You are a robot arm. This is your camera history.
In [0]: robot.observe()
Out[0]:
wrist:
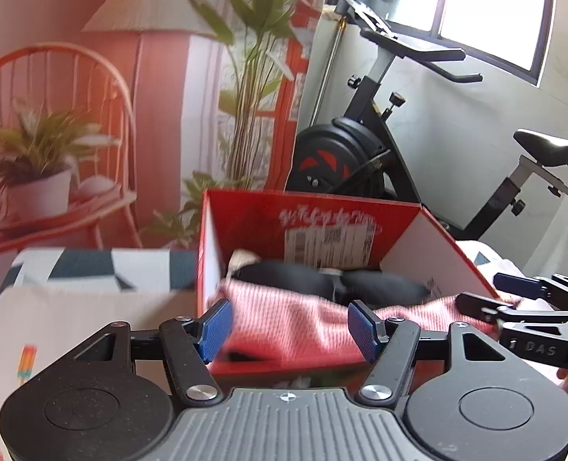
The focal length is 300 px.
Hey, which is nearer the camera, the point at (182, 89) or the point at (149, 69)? The nearer one is the point at (149, 69).
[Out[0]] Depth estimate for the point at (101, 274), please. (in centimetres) It's roughly 36.0 cm from the lens.
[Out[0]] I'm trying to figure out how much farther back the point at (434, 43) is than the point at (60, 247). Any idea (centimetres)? Roughly 46.6 cm farther from the camera.
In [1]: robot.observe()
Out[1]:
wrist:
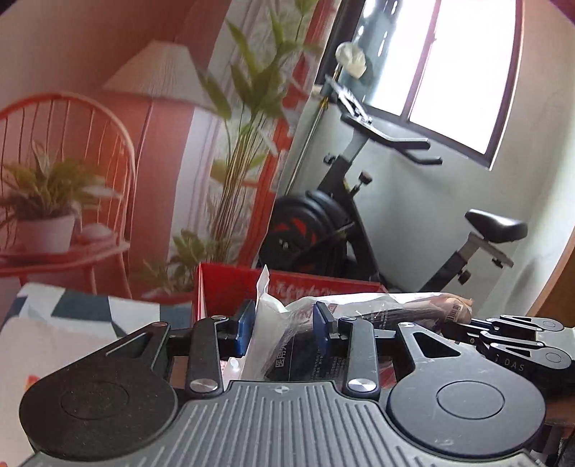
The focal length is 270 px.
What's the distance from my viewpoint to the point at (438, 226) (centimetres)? Depth: 104.4 cm.
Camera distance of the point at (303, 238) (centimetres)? 117.8 cm from the camera.
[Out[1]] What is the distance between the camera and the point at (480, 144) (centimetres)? Roughly 99.1 cm.
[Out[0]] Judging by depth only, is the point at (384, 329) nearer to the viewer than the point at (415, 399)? nope
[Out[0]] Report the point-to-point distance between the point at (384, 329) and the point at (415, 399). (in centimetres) They're about 4.7 cm apart.
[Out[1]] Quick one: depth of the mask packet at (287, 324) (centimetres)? About 15.3 cm from the camera.
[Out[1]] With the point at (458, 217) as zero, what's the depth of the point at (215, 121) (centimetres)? Around -37.6 cm, I think.
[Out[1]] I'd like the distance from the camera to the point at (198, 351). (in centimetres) Approximately 7.7 cm.
